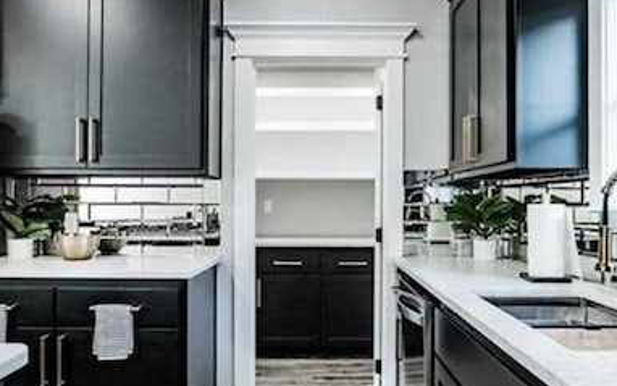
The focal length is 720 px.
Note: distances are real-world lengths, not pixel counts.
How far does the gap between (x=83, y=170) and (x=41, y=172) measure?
21cm

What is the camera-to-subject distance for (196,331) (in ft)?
10.8

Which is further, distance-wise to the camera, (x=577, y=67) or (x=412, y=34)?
(x=412, y=34)

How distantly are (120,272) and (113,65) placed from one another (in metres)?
1.03

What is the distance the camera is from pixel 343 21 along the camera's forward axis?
3.91 meters

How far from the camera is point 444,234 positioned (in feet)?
13.1

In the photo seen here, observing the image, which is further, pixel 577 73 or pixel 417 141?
pixel 417 141

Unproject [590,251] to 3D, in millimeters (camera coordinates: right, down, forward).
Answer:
(1042, 214, 2670)

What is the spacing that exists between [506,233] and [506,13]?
1.33m

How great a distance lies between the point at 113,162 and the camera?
348 cm

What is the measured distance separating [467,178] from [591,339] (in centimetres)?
183

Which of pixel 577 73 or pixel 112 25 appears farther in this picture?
pixel 112 25

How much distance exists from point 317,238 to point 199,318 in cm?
250

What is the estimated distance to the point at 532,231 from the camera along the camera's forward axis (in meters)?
2.61

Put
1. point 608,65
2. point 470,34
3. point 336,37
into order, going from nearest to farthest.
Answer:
1. point 608,65
2. point 470,34
3. point 336,37

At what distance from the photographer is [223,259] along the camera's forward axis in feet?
12.9

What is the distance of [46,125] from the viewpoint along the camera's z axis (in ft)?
11.5

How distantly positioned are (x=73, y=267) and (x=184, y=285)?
56 centimetres

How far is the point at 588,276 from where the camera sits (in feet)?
8.64

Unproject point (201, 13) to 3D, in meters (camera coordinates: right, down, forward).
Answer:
(-0.52, -0.87, 3.46)

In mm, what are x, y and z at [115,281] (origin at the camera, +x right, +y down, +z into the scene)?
(-826, 379, 3085)

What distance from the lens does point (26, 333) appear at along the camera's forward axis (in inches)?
122

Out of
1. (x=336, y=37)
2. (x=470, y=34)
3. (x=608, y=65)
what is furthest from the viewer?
(x=336, y=37)
